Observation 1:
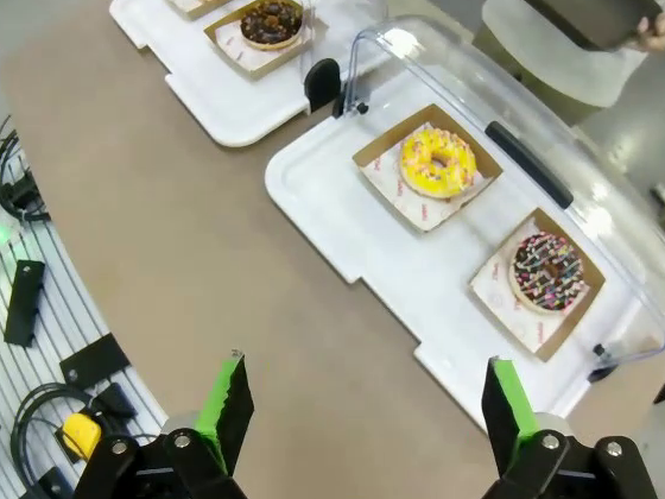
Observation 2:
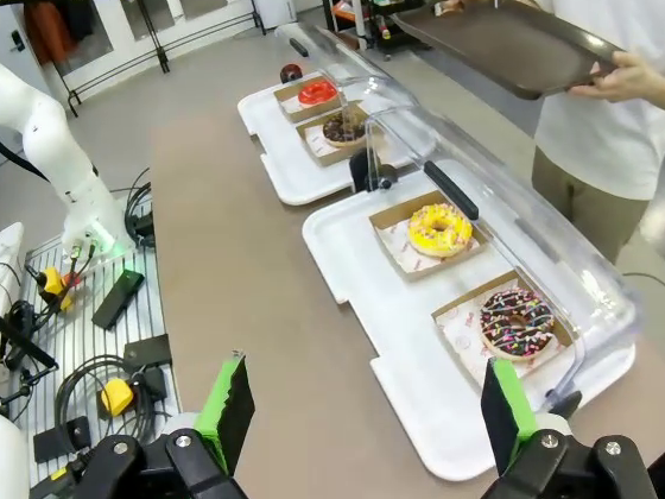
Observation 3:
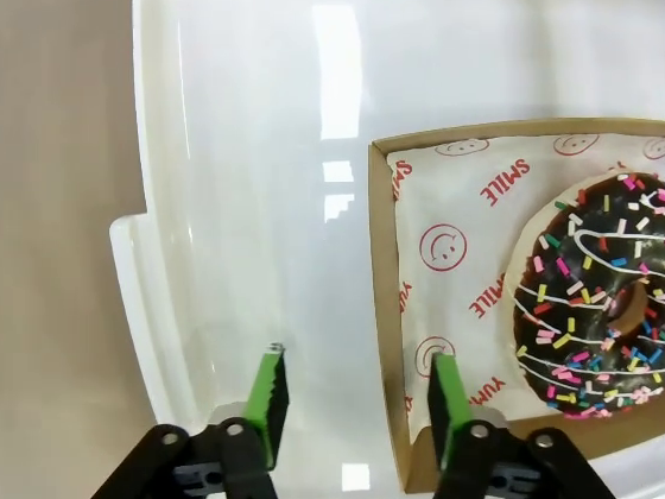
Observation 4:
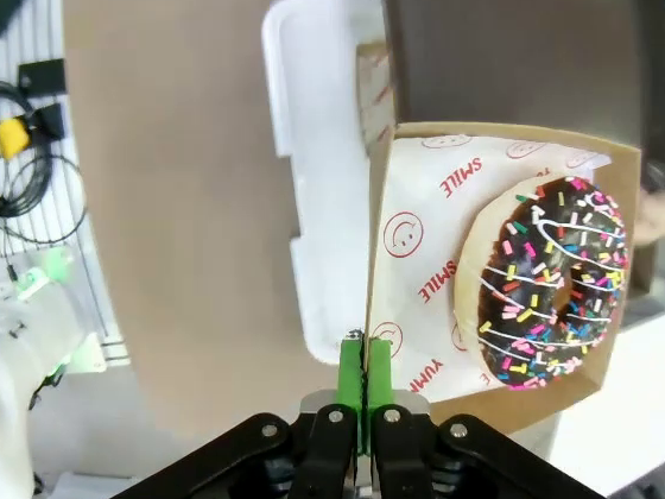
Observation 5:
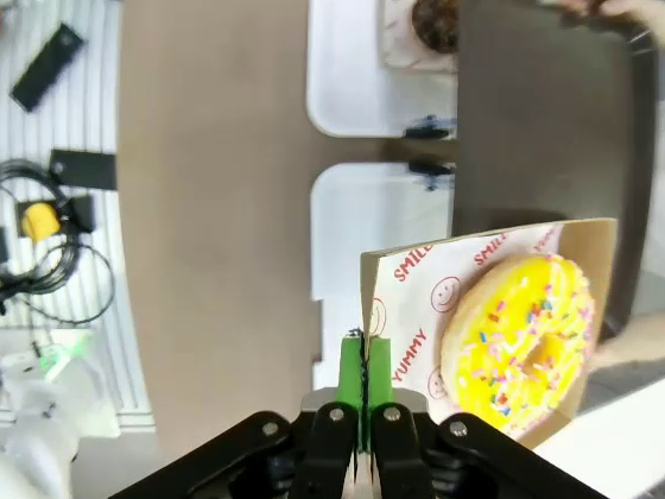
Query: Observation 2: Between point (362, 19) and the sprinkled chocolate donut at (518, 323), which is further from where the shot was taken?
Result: Point (362, 19)
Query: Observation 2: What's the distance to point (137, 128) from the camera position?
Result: 299.2 cm
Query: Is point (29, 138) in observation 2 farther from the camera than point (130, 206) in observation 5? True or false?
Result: True
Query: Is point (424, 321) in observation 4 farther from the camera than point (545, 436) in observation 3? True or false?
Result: True
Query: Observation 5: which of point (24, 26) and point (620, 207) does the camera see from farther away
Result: Point (24, 26)
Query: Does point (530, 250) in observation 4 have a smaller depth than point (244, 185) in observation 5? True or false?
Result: True
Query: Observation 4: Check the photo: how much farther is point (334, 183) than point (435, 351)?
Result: 33.2 cm
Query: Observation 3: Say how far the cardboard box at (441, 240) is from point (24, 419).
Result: 26.6 cm
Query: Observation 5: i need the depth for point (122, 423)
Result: 73.9 cm
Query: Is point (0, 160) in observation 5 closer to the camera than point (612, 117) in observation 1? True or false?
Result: True
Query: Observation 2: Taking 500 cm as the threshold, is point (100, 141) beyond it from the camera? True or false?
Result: False
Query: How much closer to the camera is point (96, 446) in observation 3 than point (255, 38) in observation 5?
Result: 29.0 cm
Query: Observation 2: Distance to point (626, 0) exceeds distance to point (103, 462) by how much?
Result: 39.7 cm
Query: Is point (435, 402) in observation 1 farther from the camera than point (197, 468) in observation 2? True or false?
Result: True
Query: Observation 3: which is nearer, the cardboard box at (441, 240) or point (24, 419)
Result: The cardboard box at (441, 240)
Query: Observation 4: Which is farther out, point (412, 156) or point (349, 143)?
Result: Point (349, 143)
